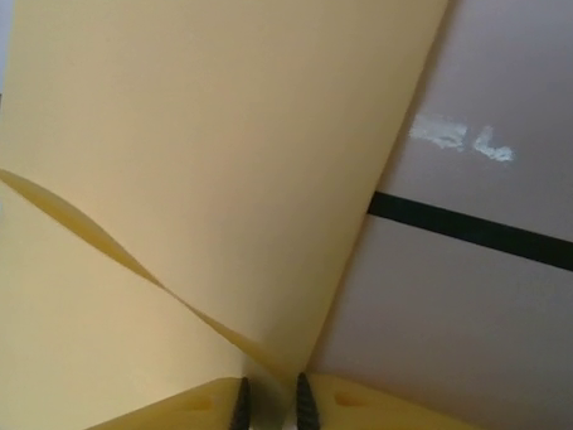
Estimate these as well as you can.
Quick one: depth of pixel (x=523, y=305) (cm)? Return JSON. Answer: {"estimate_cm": 7}
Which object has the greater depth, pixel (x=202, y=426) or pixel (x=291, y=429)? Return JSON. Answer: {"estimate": "pixel (x=291, y=429)"}
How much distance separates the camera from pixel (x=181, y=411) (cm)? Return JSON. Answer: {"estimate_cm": 8}
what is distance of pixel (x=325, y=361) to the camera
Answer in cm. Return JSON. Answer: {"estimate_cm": 9}
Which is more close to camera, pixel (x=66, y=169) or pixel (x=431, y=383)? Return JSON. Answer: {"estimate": "pixel (x=431, y=383)"}
